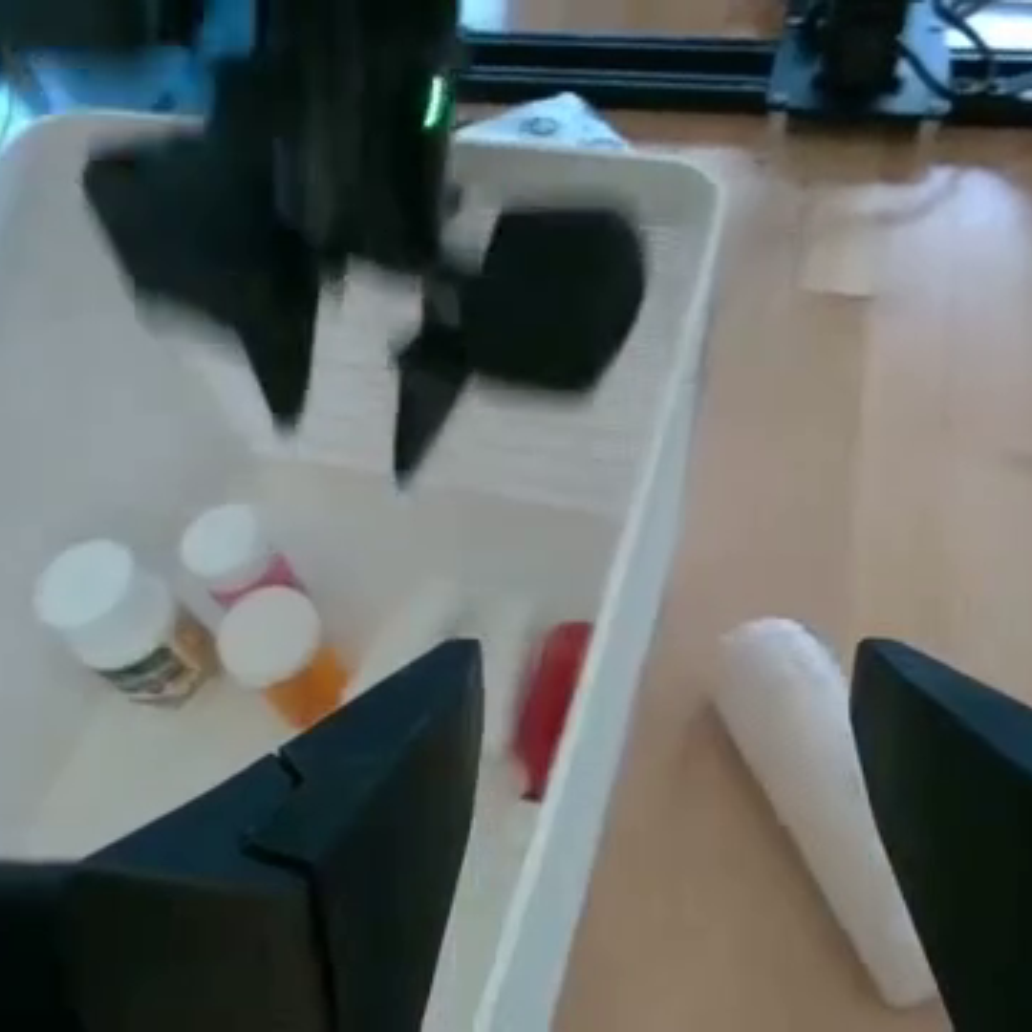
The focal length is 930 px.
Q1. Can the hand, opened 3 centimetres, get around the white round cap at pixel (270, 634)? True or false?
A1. False.

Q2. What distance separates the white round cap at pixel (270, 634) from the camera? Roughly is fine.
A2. Around 42 centimetres.

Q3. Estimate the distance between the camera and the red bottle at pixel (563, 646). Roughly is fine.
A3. Around 45 centimetres.

